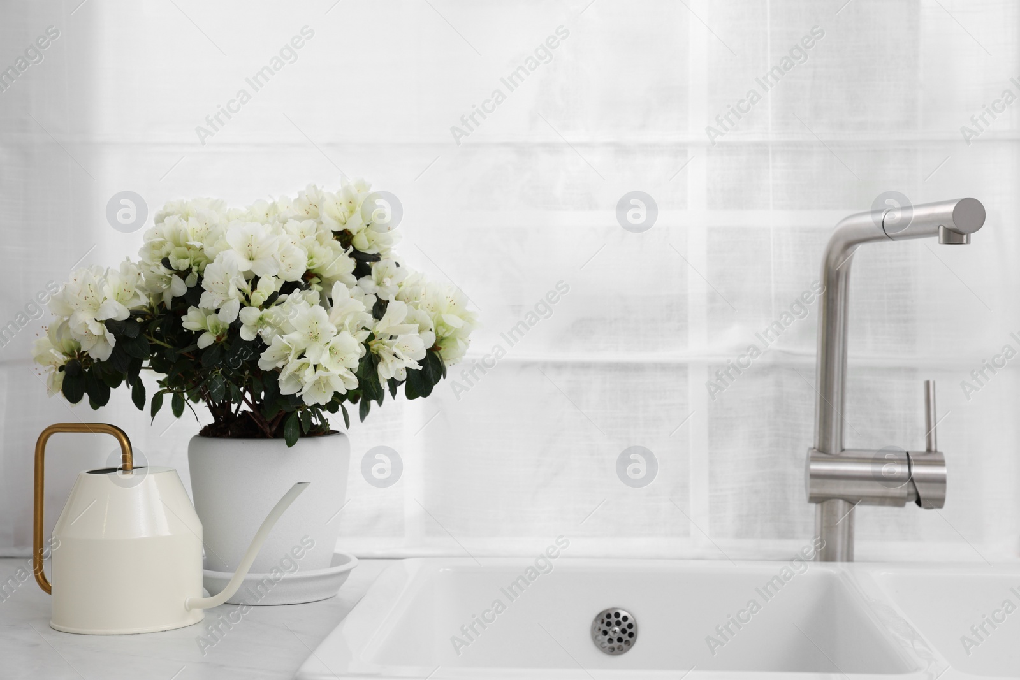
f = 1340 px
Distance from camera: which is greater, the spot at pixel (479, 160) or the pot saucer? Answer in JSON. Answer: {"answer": "spot at pixel (479, 160)"}
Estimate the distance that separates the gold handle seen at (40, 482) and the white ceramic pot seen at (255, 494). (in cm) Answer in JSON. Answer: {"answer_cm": 19.3}
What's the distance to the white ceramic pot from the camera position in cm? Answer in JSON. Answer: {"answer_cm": 116.7}
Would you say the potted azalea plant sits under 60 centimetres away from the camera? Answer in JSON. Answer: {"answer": false}
